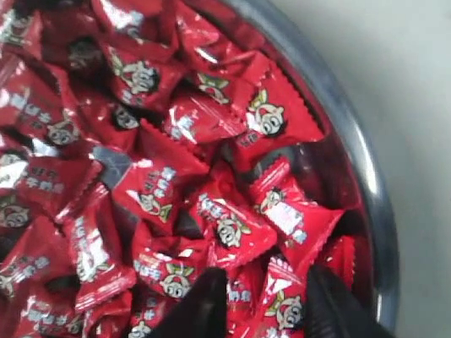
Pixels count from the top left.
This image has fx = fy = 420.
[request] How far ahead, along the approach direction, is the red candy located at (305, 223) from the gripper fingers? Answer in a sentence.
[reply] Moving straight along its axis, the tool tip reaches the level of the red candy located at (305, 223) after 1.3 in.
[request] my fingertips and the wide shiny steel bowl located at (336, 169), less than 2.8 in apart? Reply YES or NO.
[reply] YES
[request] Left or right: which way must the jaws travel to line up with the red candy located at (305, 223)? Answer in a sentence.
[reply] To reach the red candy located at (305, 223), the hand has to go right.
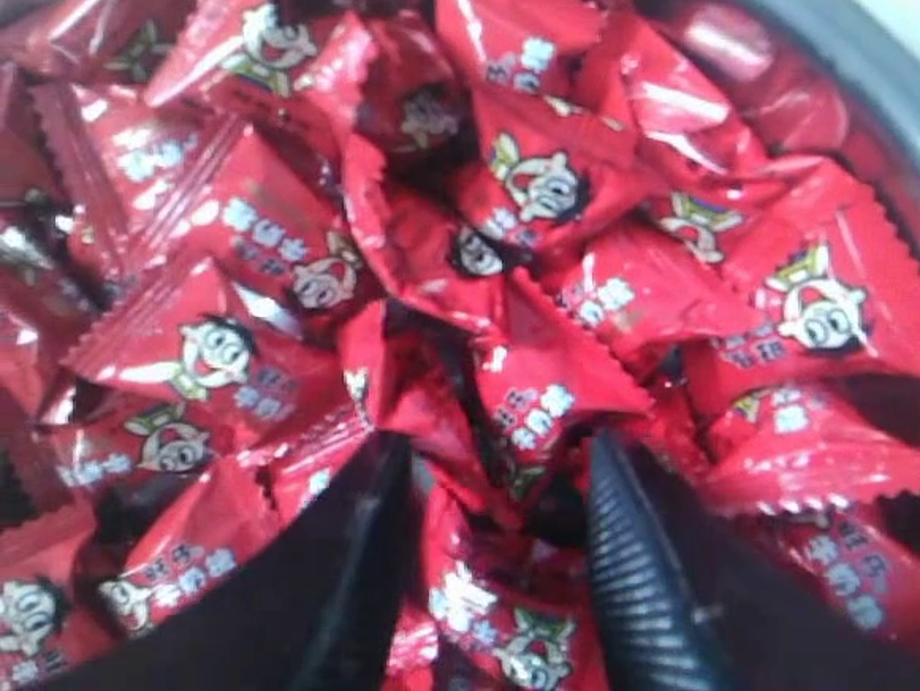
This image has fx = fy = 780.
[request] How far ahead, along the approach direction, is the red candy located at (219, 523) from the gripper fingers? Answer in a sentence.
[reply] Moving straight along its axis, the tool tip reaches the level of the red candy located at (219, 523) after 0.7 in.
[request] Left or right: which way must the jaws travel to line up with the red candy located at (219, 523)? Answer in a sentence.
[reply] To reach the red candy located at (219, 523), the hand has to go left.
